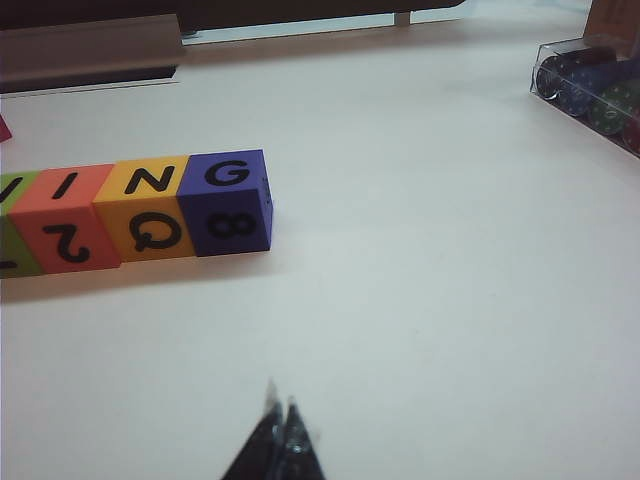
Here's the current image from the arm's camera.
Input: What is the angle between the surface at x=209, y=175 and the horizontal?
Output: 1°
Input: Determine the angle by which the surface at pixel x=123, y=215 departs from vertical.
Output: 1°
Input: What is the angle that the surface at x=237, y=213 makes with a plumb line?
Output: 1°
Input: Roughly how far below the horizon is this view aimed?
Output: 39°
